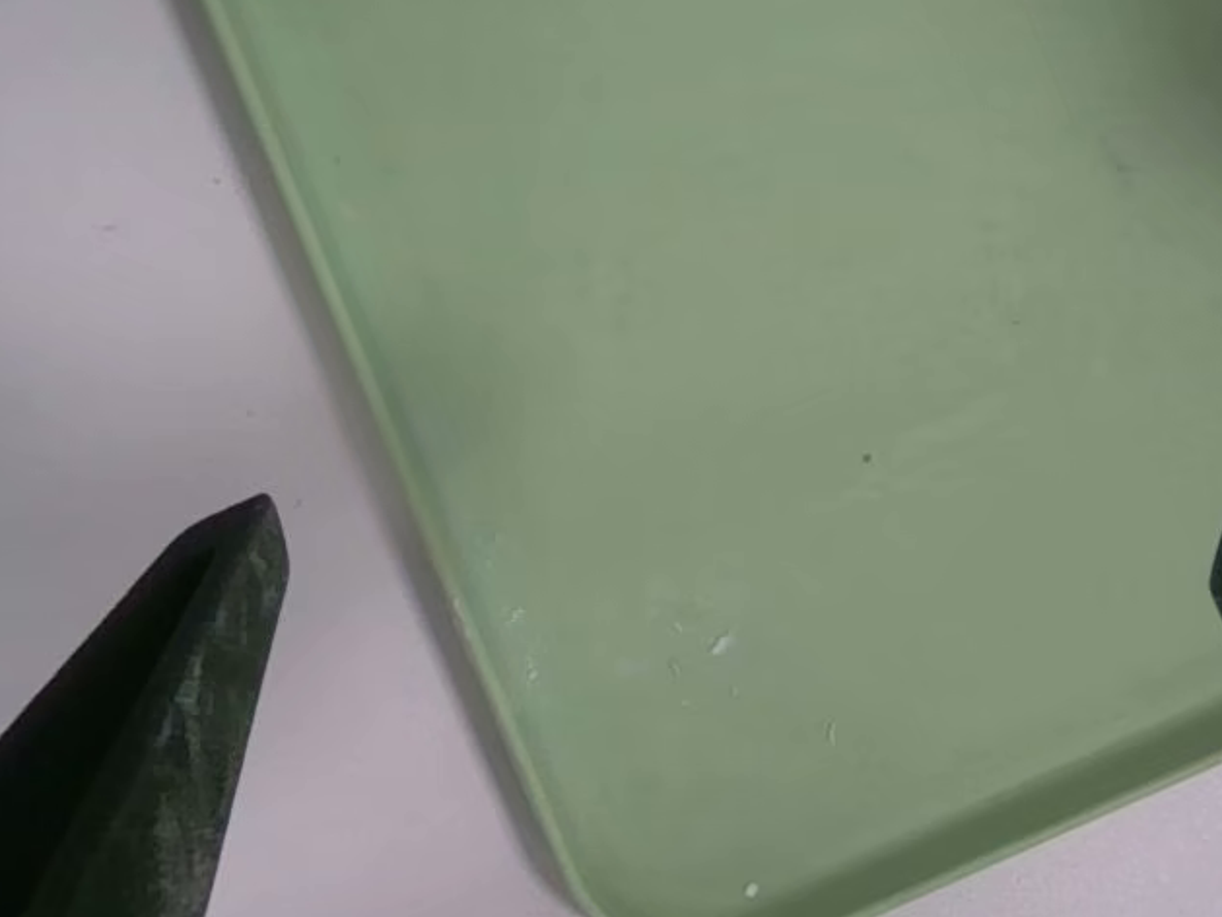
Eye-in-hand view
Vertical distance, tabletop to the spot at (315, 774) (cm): 0.0
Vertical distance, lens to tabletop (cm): 25.1
